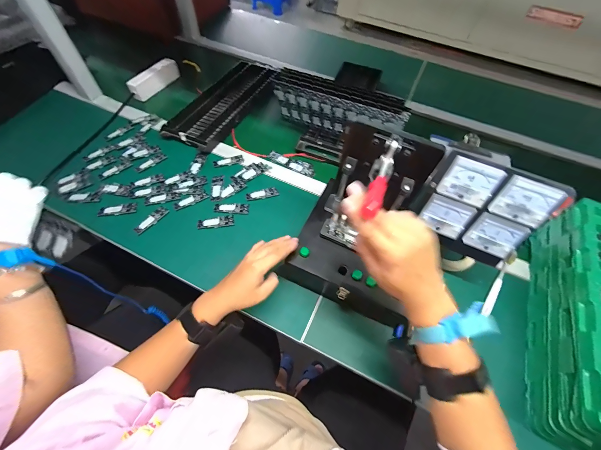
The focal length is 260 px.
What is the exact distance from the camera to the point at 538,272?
511mm

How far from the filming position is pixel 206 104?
2.484 ft

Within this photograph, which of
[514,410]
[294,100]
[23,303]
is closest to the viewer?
[23,303]

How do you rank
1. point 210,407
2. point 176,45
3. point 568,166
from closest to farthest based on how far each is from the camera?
point 210,407
point 568,166
point 176,45

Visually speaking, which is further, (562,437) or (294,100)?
(294,100)

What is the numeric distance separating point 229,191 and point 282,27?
120.4 cm

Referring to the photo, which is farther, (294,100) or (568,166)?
(568,166)

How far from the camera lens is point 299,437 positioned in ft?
0.982

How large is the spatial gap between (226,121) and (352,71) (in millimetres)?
456

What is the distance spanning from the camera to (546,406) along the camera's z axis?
37.5 cm

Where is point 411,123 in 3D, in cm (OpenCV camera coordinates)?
(34.1, -31.3, 80.3)

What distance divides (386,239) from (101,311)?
2.077ft

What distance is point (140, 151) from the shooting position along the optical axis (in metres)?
0.652

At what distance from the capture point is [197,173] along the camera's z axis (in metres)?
0.618

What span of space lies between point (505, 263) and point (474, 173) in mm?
284

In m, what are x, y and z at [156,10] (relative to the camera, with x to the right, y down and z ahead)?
(-0.659, -0.983, 1.196)

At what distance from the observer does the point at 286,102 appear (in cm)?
63.9

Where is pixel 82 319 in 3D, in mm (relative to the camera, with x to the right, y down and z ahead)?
(-455, 198, 544)

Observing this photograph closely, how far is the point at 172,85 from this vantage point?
0.836m

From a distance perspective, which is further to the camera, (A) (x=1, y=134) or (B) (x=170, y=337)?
(A) (x=1, y=134)

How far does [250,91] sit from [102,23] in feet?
3.155

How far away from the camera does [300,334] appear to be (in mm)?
444

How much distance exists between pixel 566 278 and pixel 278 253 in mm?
494
